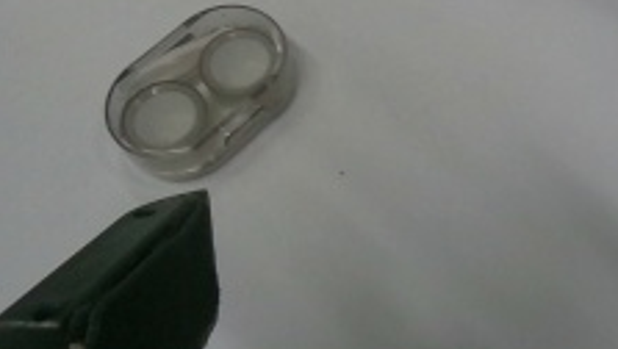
Input: So how far away from us is the surface at (18, 70) in this picture in meters?
Output: 0.235 metres.
Input: So how far away from us is the surface at (397, 195) in this picture in meters?
Output: 0.192 metres.
Input: So how far away from us is the surface at (375, 112) in this picture in meters?
Output: 0.206 metres.
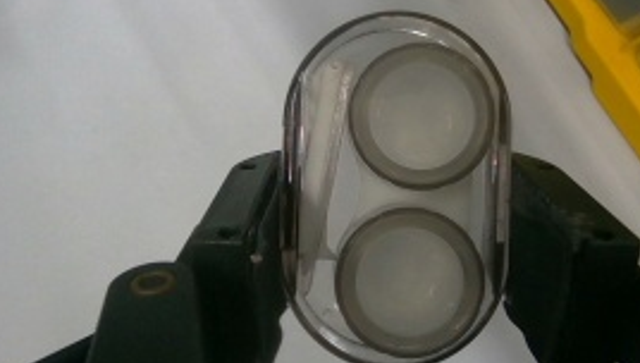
Input: So how far away from us is the surface at (175, 244) in this picture in meters?
Output: 0.256 metres.
Input: So how far away from us is the surface at (359, 75) in this picture in meters?
Output: 0.082 metres.
Input: So how far away from us is the surface at (495, 361) in this picture in meters?
Output: 0.251 metres.
